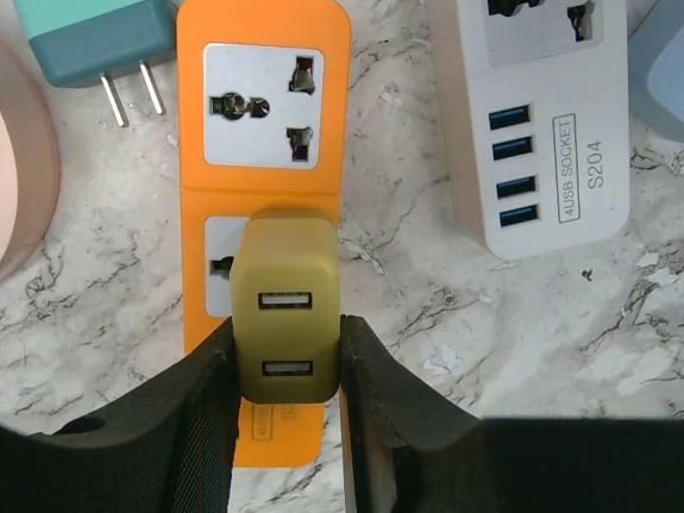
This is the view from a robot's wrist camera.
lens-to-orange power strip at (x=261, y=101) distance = 0.146 m.
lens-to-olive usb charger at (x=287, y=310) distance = 0.122 m.
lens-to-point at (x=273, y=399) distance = 0.127 m.
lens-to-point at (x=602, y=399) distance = 0.231 m.
